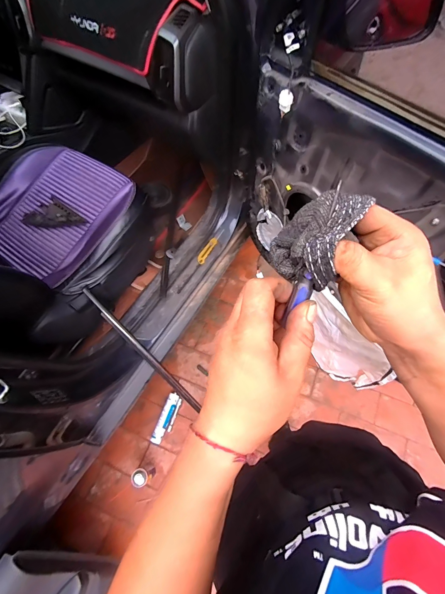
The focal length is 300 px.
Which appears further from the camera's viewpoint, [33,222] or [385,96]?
[33,222]

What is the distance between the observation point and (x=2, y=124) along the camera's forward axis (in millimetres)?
1056

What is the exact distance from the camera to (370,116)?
0.573 m

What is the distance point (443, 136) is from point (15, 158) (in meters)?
1.275

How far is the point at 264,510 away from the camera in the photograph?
1.230ft

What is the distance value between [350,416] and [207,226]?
1054mm

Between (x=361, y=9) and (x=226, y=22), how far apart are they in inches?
15.48

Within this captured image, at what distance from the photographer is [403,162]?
0.576 metres

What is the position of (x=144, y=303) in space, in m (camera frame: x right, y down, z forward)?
(-0.285, 0.024, 1.097)

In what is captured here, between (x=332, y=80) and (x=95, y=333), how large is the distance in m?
1.019

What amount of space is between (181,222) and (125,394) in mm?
748

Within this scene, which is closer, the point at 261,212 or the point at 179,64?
the point at 179,64

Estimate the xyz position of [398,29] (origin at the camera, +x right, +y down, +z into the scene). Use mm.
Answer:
(612, -932, 1041)

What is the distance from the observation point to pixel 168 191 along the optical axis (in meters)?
1.363

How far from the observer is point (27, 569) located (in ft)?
2.255

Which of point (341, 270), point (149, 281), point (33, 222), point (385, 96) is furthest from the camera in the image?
point (149, 281)

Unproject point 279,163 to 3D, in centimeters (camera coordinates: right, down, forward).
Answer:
(15.7, -37.0, 82.9)

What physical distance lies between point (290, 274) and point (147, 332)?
2.968ft

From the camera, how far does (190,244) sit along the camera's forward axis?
1.215 metres

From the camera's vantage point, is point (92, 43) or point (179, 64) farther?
point (92, 43)

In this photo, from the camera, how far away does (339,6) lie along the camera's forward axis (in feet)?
1.879

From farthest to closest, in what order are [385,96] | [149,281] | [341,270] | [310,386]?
[310,386]
[149,281]
[385,96]
[341,270]

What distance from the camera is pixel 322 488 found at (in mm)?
356
